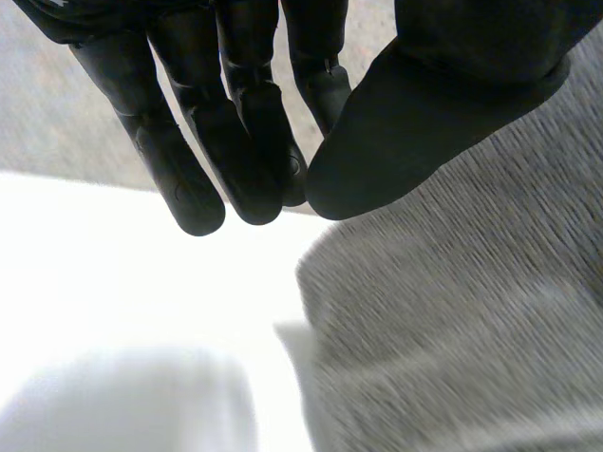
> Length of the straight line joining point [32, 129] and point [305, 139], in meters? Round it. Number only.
0.42
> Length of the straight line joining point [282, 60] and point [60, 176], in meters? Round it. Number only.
0.40
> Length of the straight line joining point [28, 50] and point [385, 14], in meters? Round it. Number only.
0.55
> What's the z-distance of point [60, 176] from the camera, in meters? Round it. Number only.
0.58
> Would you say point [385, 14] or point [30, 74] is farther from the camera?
point [385, 14]
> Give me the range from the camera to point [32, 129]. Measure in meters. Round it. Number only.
0.56
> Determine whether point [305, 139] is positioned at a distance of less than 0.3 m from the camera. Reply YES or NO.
NO
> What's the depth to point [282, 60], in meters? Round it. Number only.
0.61
